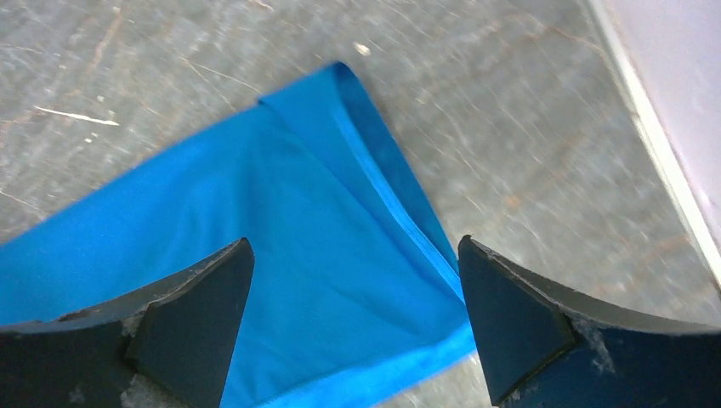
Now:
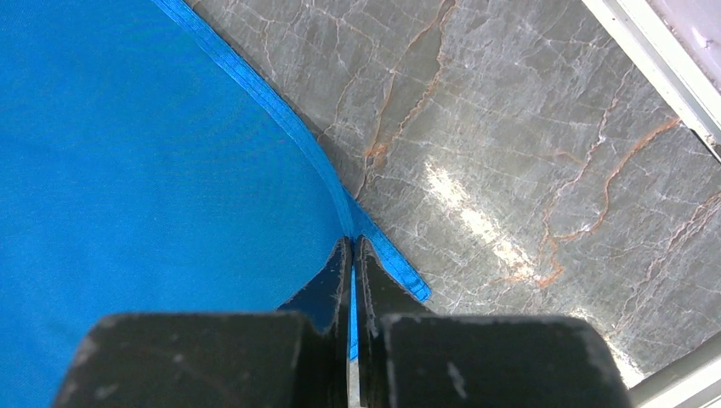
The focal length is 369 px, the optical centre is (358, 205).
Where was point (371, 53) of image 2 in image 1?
[529, 147]
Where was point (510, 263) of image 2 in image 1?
hidden
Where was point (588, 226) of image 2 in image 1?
[623, 286]
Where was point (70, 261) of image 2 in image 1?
[294, 207]
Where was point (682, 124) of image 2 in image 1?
[690, 242]
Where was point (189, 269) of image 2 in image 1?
[370, 236]
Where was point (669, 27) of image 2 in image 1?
[689, 186]
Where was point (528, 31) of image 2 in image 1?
[619, 164]
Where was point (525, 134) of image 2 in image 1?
[601, 220]
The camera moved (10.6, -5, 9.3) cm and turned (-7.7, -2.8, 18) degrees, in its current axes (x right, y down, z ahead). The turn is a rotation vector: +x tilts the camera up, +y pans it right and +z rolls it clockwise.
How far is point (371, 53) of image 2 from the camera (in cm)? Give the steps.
In image 1: (529, 147)
Lens distortion: small
Without the rotation = (529, 147) rotated by (7.7, 2.8, -18) degrees = (522, 36)
Shift in x = 522 - 371 = 151 px
Pixels from centre = 522 - 358 = 164 px
Depth = (focal length · move right - pixels from centre · move ahead) / shift = (369 · 10.6 - 164 · 9.3) / 151 = (3911.4 - 1525.2) / 151 = 2386.2 / 151 = 15.8 cm
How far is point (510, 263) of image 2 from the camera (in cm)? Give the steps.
In image 1: hidden, so can't triangulate
Depth by eye ≈ 17.3 cm
